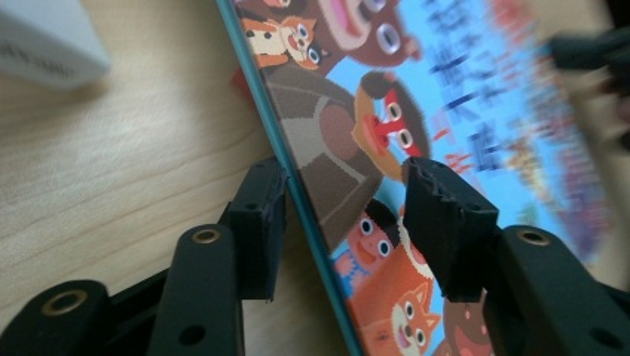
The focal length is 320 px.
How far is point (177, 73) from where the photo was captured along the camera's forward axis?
117 millimetres

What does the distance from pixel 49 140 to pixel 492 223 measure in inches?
4.83

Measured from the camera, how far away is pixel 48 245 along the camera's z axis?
91 mm

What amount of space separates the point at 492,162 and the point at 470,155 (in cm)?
2.0

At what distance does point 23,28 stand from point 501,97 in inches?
8.48

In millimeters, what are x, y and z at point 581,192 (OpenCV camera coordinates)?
(195, 10, 234)

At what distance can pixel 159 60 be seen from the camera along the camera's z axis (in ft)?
0.38

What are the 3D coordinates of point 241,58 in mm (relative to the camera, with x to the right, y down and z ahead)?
(-23, -37, 100)

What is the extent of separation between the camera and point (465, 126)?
170mm

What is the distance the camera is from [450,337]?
13.0cm

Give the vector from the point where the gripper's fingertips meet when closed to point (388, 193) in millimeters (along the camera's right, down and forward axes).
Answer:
(18, 4, 11)

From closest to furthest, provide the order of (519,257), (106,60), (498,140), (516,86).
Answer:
(519,257) → (106,60) → (498,140) → (516,86)

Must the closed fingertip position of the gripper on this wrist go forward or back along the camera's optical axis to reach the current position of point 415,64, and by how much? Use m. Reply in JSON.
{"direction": "forward", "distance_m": 0.042}

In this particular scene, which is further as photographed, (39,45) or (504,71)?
(504,71)

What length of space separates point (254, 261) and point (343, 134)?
2.25 inches

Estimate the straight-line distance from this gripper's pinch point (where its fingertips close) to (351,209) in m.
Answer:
0.01

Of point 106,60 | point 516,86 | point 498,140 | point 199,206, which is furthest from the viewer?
point 516,86

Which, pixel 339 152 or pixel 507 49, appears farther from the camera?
pixel 507 49

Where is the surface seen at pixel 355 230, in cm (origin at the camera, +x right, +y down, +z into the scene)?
(1.4, 1.7, 10.7)

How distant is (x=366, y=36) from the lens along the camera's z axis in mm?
133

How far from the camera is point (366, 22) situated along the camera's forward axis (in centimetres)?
13.5

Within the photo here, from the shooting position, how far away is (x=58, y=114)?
0.318 ft

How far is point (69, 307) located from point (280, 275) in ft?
0.26

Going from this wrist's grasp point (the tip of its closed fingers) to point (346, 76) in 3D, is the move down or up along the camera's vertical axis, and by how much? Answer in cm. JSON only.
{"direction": "up", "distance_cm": 4.0}

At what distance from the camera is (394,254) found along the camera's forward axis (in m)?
0.12

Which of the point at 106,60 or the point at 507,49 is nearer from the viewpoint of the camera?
the point at 106,60

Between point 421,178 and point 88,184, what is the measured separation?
0.330 ft
